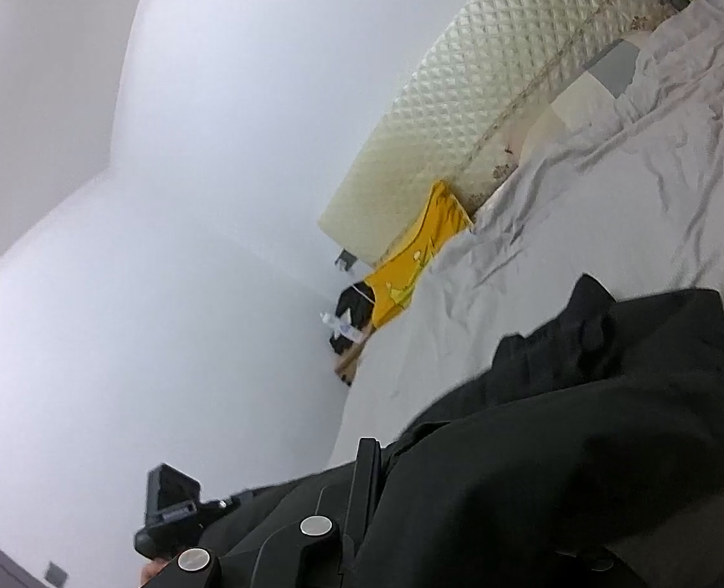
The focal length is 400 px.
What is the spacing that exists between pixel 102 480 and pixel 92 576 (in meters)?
0.410

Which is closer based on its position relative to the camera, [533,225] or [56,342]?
[533,225]

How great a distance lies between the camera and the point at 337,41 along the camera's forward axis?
134.6 centimetres

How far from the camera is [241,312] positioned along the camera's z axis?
199.0 cm

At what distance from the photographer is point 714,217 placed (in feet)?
1.138

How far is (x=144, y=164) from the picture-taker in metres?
2.029

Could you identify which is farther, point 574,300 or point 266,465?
point 266,465

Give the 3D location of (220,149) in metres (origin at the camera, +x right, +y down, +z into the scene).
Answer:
(-0.744, -0.775, 1.863)

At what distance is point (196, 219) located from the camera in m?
2.181

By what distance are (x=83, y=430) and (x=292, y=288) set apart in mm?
1369

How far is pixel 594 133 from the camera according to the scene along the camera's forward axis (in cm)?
73.5

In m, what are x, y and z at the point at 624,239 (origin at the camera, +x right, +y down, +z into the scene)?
(0.418, -0.102, 0.523)

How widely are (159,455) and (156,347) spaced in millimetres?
512

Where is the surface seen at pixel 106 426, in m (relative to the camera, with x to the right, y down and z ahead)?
(-1.097, 0.515, 1.326)

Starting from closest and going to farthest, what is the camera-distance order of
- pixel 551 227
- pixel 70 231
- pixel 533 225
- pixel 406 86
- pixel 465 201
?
1. pixel 551 227
2. pixel 533 225
3. pixel 406 86
4. pixel 465 201
5. pixel 70 231

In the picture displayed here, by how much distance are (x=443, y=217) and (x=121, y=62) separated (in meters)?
1.817

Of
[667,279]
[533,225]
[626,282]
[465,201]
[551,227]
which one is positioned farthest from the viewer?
[465,201]

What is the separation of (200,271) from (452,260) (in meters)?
1.453

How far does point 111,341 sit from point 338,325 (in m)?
1.104

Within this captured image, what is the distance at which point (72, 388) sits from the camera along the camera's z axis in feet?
4.343

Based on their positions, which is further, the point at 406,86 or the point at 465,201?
the point at 465,201

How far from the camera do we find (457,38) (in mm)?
1138

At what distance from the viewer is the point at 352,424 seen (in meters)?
1.245
